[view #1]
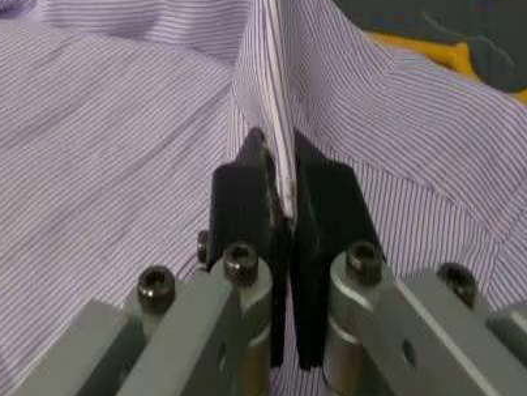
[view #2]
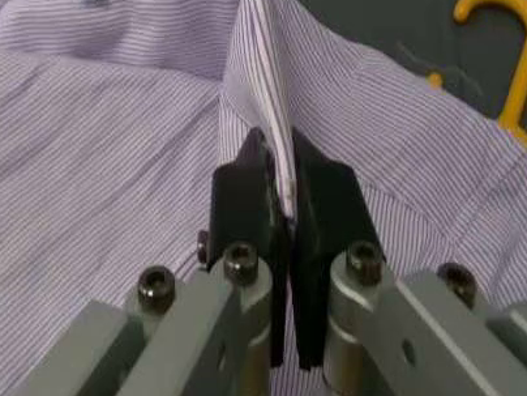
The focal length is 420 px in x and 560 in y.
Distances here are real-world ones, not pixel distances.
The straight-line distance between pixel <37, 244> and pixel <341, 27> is 23.7 centimeters.
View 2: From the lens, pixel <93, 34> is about 21.8 centimeters away.
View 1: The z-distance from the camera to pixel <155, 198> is 19.9 centimeters.
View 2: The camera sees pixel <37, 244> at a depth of 19.5 centimeters.
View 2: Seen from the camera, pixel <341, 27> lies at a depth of 32.0 centimeters.
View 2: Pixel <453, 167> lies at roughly 19.3 centimeters from the camera.
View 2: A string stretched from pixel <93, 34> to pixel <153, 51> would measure 3.4 centimeters.
